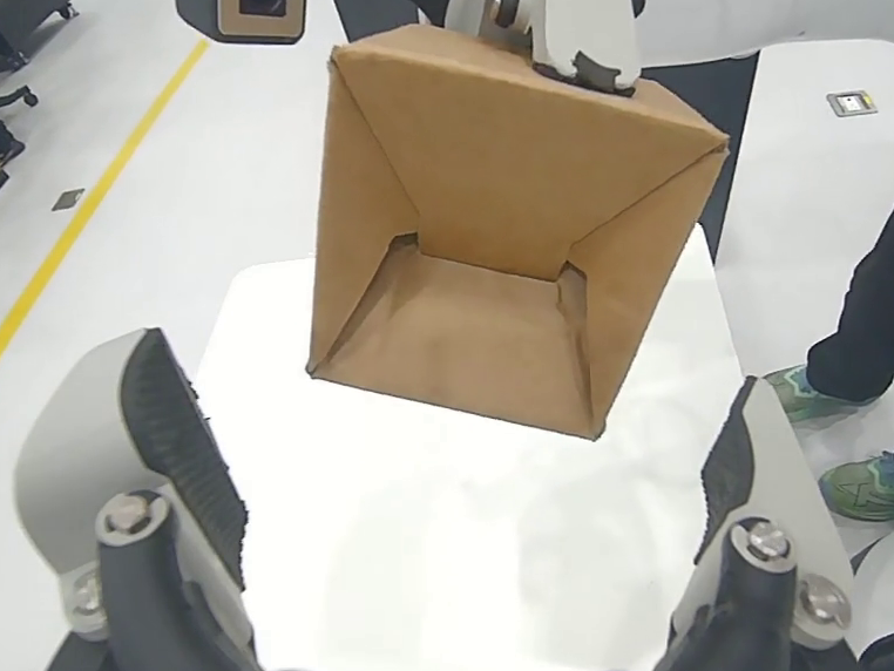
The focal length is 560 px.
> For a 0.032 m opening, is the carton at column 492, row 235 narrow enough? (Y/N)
N
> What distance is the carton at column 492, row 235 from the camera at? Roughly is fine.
The carton at column 492, row 235 sits about 14 cm away.
